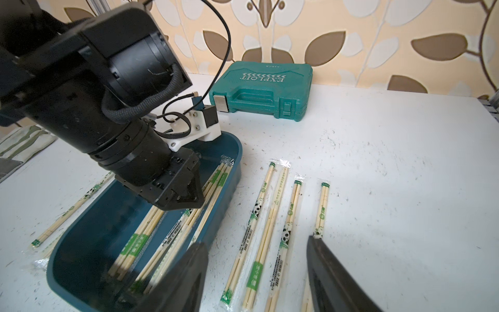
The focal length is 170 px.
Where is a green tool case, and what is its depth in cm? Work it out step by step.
Position in the image: (260, 88)
Opposite edges: (216, 81), (308, 93)
Span in pixels = √((308 − 216)² + (93 − 81)²) = 93 px
Real span ≈ 24.0 cm
Distance = focal length × real span / span in pixels = 170 × 24.0 / 93 = 43.9 cm
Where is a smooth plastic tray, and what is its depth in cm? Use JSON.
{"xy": [87, 249], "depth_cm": 22.8}
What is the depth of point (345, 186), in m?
0.293
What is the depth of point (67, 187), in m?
0.343
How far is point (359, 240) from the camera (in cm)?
23.7
